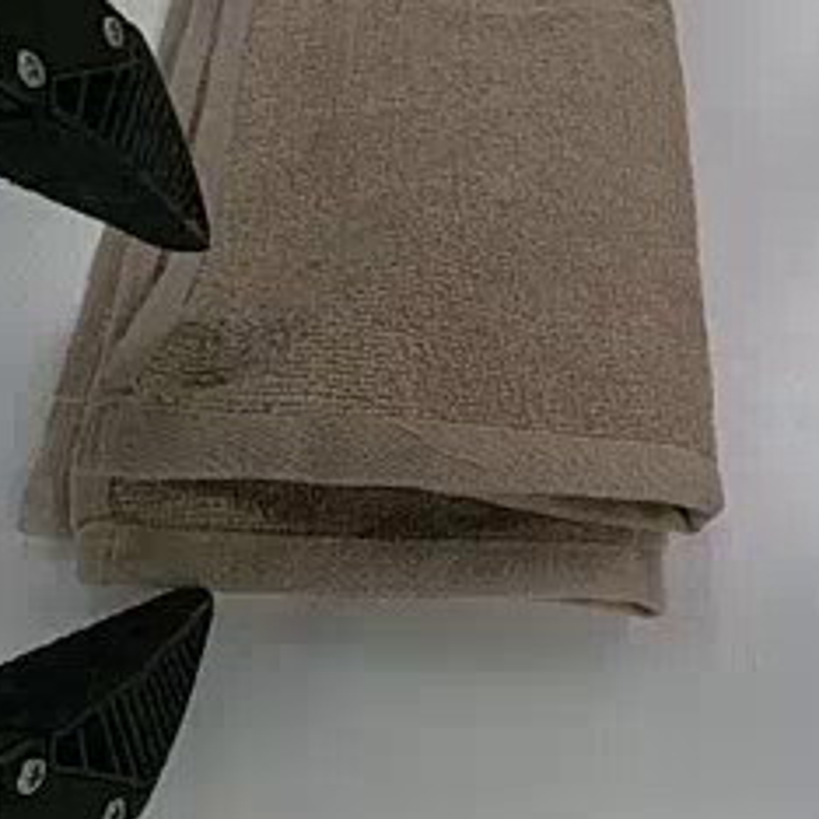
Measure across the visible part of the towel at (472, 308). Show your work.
True span ≈ 17.5 cm
Edge pixels: (82, 308), (701, 308)
Span in pixels = 701 − 82 = 619 px
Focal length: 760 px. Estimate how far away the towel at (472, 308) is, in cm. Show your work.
Distance from the camera = focal length × true span ÷ span in pixels = 760 × 17.5 ÷ 619 = 21.5 cm
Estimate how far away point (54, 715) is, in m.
0.13
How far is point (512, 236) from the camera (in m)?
0.21
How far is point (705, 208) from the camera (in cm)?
29.3
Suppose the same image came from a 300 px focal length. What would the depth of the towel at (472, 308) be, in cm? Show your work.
Distance from the camera = focal length × true span ÷ span in pixels = 300 × 17.5 ÷ 619 = 8.5 cm
